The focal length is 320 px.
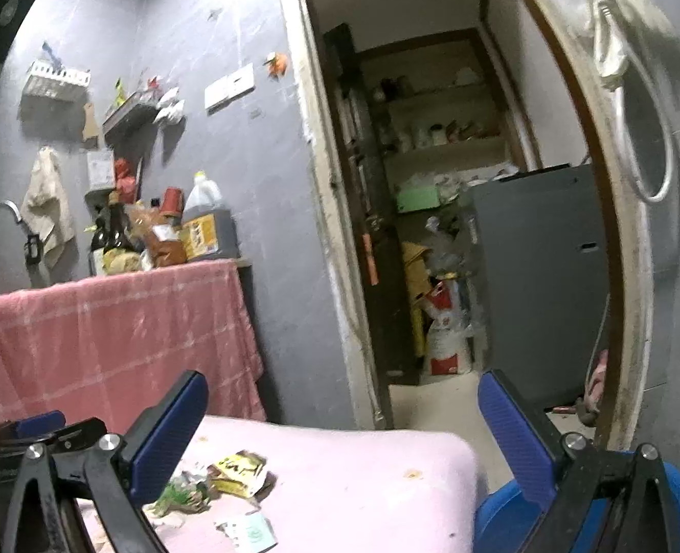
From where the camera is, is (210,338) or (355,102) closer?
(210,338)

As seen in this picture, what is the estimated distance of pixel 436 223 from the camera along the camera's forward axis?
1.578 m

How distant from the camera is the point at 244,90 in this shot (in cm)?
72.9

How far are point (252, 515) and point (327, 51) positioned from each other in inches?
75.35

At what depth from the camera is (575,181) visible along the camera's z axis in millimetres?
803

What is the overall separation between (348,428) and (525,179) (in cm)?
92.1

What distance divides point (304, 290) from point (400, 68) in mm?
1847

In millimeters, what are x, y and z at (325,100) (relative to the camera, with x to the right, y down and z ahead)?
(-37, -453, 719)

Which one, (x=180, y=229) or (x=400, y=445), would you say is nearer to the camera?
(x=400, y=445)

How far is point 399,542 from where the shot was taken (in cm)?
15.7

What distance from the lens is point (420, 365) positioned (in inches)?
62.26

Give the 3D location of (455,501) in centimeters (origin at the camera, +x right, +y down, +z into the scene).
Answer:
(9.5, 18.2, 19.4)

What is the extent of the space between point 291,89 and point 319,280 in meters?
0.491

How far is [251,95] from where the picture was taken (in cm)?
72.7

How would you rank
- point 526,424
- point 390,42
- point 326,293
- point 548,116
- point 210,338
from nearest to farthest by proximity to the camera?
point 526,424, point 210,338, point 326,293, point 548,116, point 390,42

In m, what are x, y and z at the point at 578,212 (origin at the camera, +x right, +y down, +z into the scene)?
(0.792, -0.220, 0.810)

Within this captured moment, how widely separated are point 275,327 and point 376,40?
2.034m

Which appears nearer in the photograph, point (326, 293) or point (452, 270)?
point (326, 293)

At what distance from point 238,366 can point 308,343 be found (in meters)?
0.183

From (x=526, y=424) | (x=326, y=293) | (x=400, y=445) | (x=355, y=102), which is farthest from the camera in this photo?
(x=355, y=102)

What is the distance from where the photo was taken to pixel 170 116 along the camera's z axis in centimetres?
77.4

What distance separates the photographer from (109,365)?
37.4cm

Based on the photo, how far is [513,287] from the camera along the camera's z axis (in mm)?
901
